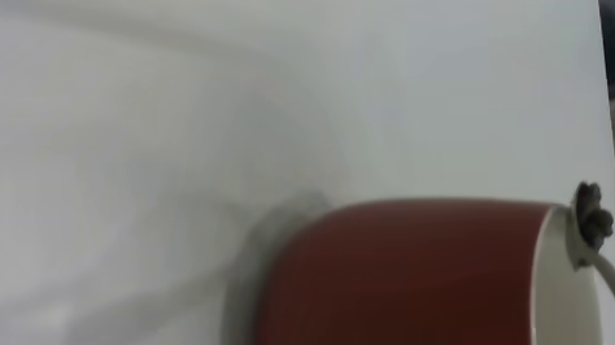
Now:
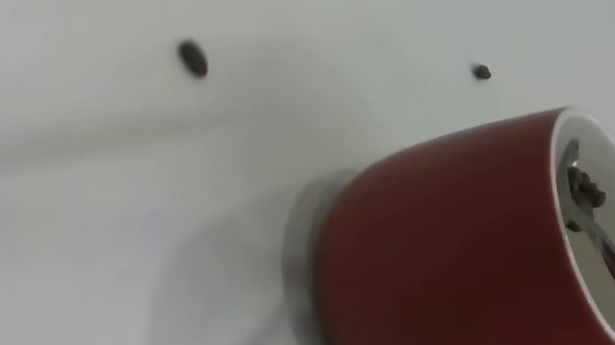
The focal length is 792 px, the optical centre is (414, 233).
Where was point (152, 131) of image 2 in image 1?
[134, 105]
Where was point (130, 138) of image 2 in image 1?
[110, 105]
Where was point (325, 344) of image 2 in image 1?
out of view
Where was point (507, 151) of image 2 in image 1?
[495, 228]
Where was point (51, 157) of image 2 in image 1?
[22, 101]
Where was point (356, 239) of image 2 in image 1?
[313, 275]
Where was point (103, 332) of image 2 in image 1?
[21, 304]
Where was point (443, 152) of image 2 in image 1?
[426, 211]
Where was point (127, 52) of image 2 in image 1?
[133, 17]
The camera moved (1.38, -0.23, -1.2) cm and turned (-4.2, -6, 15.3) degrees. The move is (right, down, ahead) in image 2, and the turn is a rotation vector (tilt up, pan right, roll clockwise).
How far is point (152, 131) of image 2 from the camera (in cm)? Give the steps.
In image 1: (134, 105)
Lens distortion: small
With the camera's turn undone = (134, 105) rotated by (4.2, 6, -15.3) degrees = (190, 117)
Disparity in x = 190 - 152 = 38 px
Pixels from centre = 190 - 414 = -224 px
Depth = (focal length * move right - pixels from centre * move ahead) / disparity = (792 * 1.38 - (-224) * (-1.2)) / 38 = (1092.96 - 268.8) / 38 = 824.16 / 38 = 21.7 cm
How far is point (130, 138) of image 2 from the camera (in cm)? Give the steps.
In image 1: (110, 105)
Lens distortion: small
With the camera's turn undone = (110, 105) rotated by (4.2, 6, -15.3) degrees = (169, 123)
Disparity in x = 169 - 130 = 39 px
Pixels from centre = 169 - 414 = -245 px
Depth = (focal length * move right - pixels from centre * move ahead) / disparity = (792 * 1.38 - (-245) * (-1.2)) / 39 = (1092.96 - 294) / 39 = 798.96 / 39 = 20.5 cm
